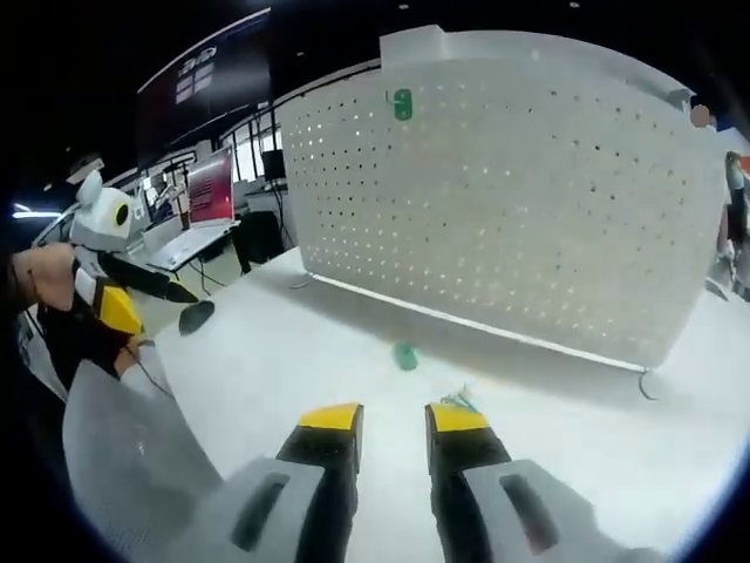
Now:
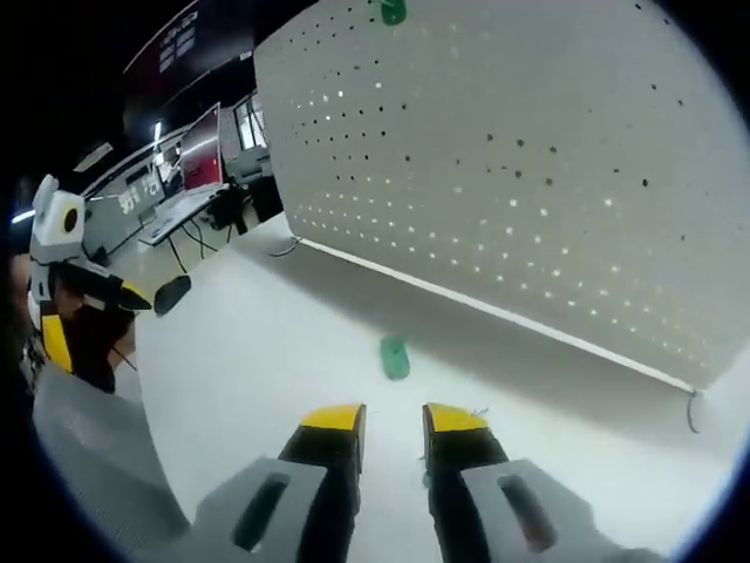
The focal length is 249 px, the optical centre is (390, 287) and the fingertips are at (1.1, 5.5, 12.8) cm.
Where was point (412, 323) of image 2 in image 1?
[416, 335]
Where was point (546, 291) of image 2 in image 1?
[520, 307]
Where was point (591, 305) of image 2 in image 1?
[556, 316]
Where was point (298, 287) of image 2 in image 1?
[320, 313]
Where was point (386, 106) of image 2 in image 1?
[393, 177]
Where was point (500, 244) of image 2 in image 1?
[482, 278]
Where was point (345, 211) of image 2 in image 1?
[357, 254]
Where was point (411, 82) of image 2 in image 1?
[415, 161]
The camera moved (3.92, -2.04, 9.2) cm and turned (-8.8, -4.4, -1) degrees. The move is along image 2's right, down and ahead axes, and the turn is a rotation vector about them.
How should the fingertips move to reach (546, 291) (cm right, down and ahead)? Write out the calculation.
Same point in image 1: (520, 307)
Lens distortion: too large to triangulate
Depth by eye ≈ 20.0 cm
Right of the camera ≈ 14.6 cm
Down from the camera ≈ 0.3 cm
From the fingertips = (right, down, depth) - fingertips = (14.6, 0.3, 20.0) - (1.1, 5.5, 12.8) = (13.5, -5.2, 7.2) cm
Between the fingers? no
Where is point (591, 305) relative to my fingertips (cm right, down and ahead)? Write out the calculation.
Same point in image 1: (556, 316)
Lens distortion: too large to triangulate
Depth by eye ≈ 17.4 cm
Right of the camera ≈ 18.5 cm
Down from the camera ≈ 1.6 cm
From the fingertips = (right, down, depth) - fingertips = (18.5, 1.6, 17.4) - (1.1, 5.5, 12.8) = (17.4, -3.9, 4.6) cm
Between the fingers? no
